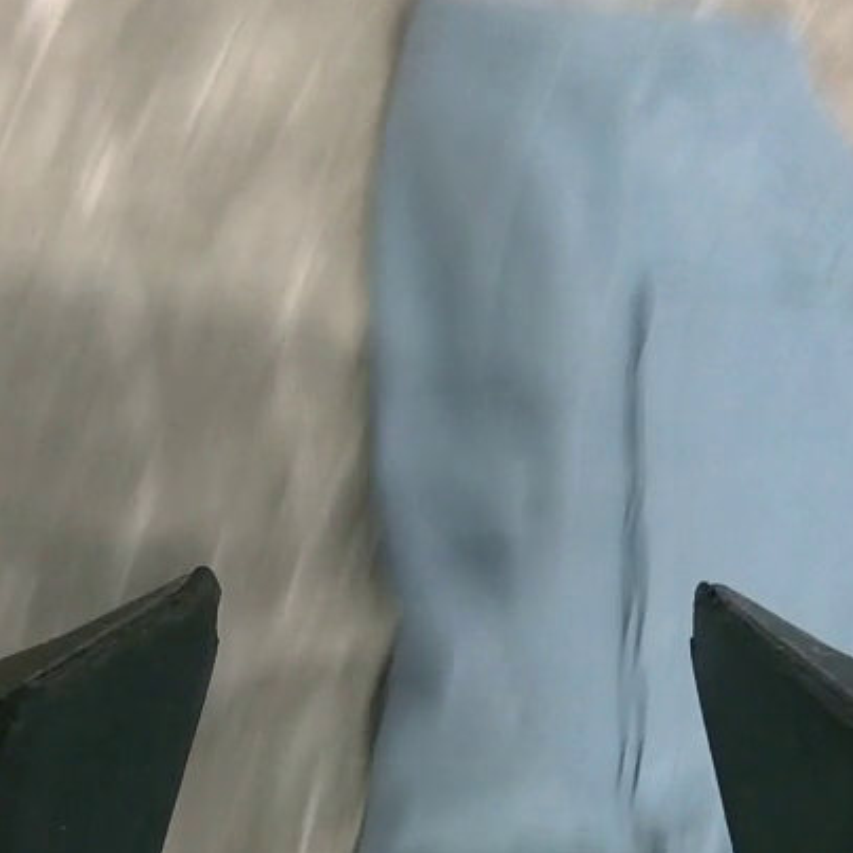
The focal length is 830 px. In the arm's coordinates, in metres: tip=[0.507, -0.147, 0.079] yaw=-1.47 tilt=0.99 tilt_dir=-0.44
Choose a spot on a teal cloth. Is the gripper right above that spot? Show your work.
Teal cloth: pixel (683, 355)
Spot straight below the gripper: (304, 555)
Error right in the image: about 0.129 m
Error up in the image: about 0.055 m
Image right, in the arm's axes = (cos(yaw), sin(yaw)) = (cos(-1.47), sin(-1.47)) = (0.101, -0.995)
Image up, in the arm's axes = (-sin(yaw), cos(yaw)) = (0.995, 0.101)
Move = error right * image right + error up * image up = 0.129 * (0.101, -0.995) + 0.055 * (0.995, 0.101) = (0.068, -0.123) m
Goal = tip + move = (0.507, -0.147) + (0.068, -0.123) = (0.575, -0.270) m
Distance to move = sqrt(0.068^2 + (-0.123)^2) = 0.141 m
Lined up (within 0.02 m)? 0.141 >= 0.02, so no
